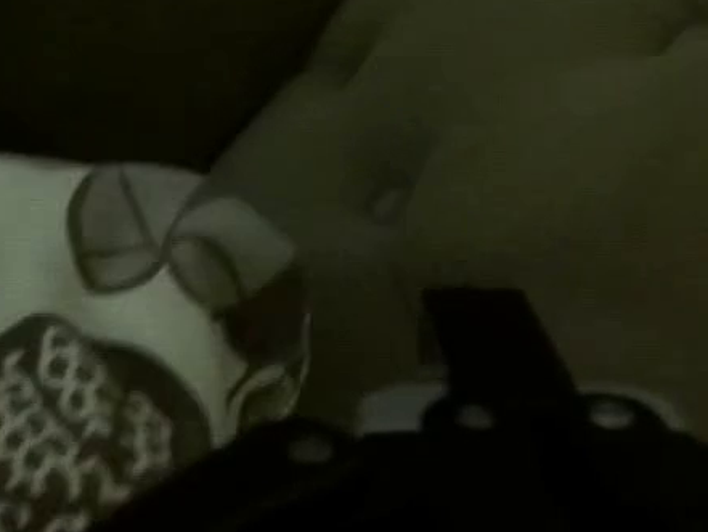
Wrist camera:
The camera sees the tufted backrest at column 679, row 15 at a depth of 44.4 cm.
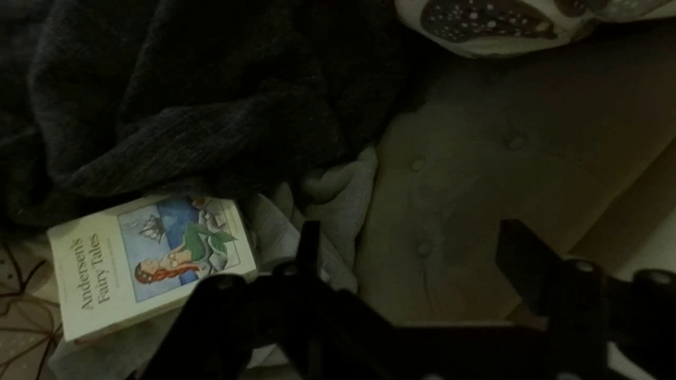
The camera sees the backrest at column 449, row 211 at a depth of 39.0 cm.
